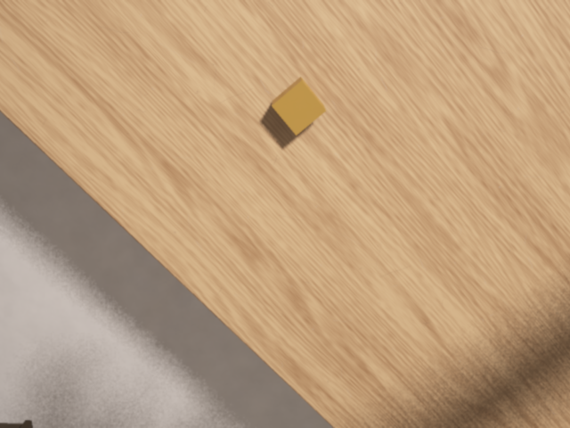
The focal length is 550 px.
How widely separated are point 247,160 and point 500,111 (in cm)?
17.4

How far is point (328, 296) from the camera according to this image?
0.415 m

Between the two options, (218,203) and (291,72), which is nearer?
(291,72)

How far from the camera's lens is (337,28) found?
350 mm

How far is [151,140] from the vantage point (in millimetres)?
375

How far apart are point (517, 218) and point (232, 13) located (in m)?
0.243

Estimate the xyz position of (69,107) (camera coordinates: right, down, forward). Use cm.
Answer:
(-14.6, -7.2, 36.8)

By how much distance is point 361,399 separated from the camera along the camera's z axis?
44.6cm

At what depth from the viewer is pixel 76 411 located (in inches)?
49.77

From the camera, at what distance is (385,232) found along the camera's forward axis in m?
0.397

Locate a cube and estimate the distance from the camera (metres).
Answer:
[298,106], 0.343 metres

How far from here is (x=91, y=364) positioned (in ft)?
4.004

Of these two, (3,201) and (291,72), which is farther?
(3,201)

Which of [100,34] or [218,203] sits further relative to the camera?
[218,203]

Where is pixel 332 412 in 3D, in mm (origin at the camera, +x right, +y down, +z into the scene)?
(39, 163, 451)

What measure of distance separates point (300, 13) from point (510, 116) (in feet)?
0.511

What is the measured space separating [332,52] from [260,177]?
0.097 metres

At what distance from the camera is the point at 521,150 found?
0.377 metres
